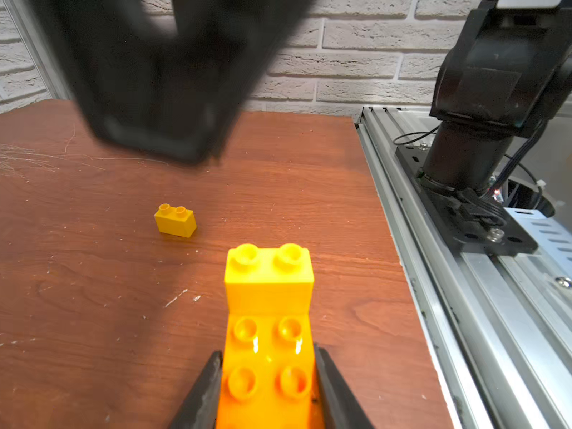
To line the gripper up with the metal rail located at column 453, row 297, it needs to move 6 in right.
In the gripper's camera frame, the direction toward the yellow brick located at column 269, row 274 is up.
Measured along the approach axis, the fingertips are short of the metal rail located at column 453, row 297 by 3 in.
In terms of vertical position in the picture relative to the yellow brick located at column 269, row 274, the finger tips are further down.
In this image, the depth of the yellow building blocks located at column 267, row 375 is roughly 3 in.
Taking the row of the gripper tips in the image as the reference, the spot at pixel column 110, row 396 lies below it.
